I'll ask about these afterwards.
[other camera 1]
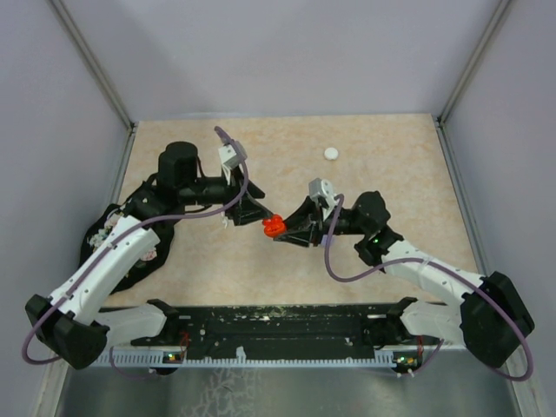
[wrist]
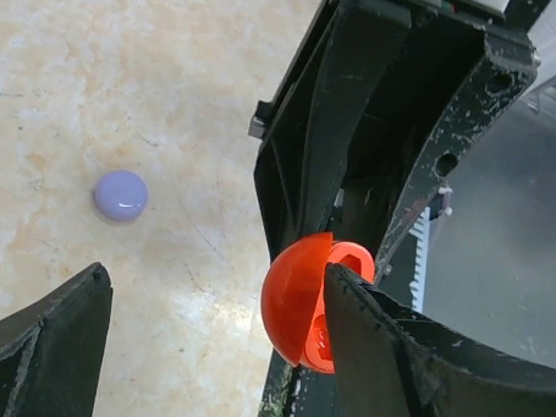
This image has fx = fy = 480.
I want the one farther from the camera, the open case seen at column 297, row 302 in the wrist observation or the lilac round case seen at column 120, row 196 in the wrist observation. The lilac round case.
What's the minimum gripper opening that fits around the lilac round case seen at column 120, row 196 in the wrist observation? 51 mm.
